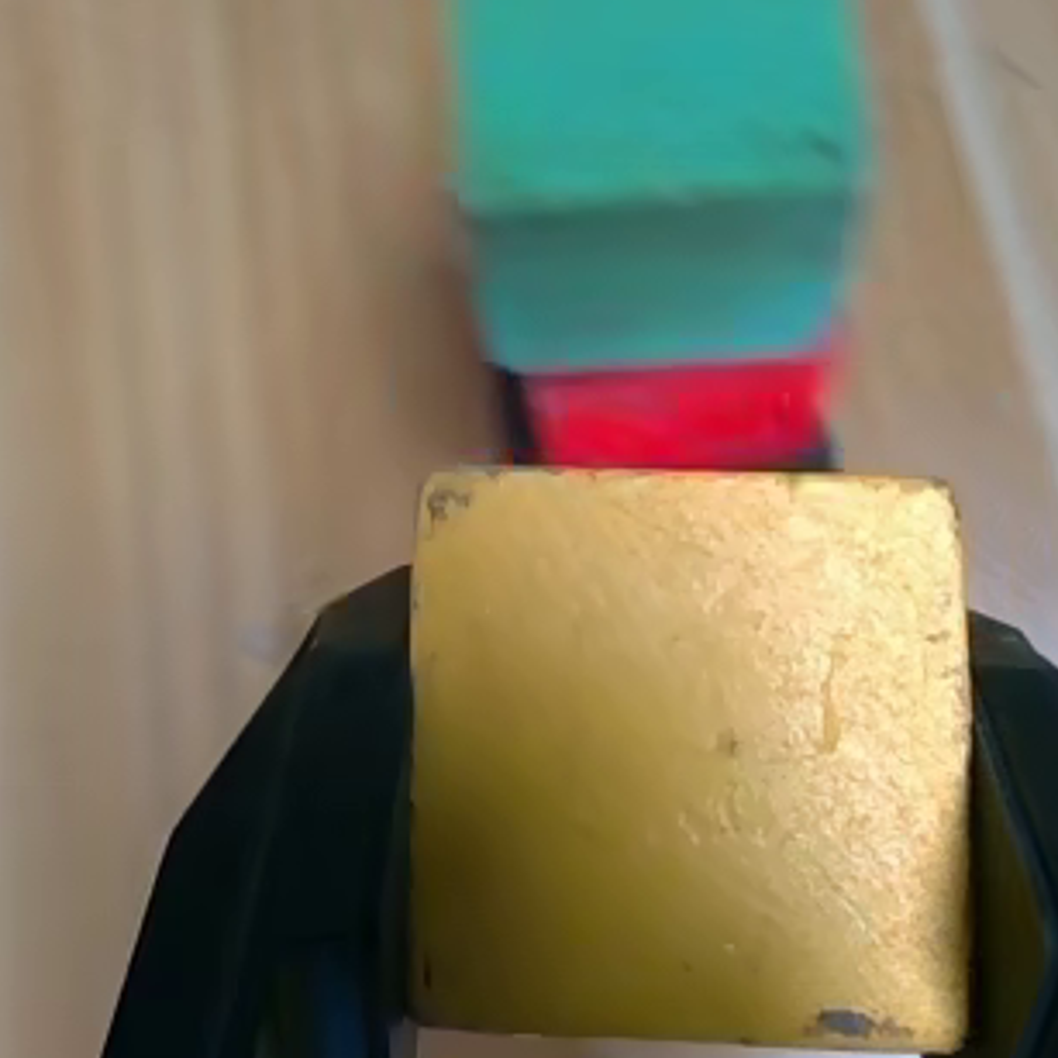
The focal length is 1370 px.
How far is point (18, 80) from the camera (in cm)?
23.6
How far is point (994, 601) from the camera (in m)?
0.195
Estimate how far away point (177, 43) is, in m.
0.236
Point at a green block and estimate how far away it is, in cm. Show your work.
Position in the image: (656, 15)
Edge pixels: (458, 126), (864, 97)
Apparent size = √((864 - 458)² + (126 - 97)²) = 407 px
Real size ≈ 4.0 cm
Distance from the camera = focal length × real size / apparent size = 1370 × 4.0 / 407 = 13.5 cm
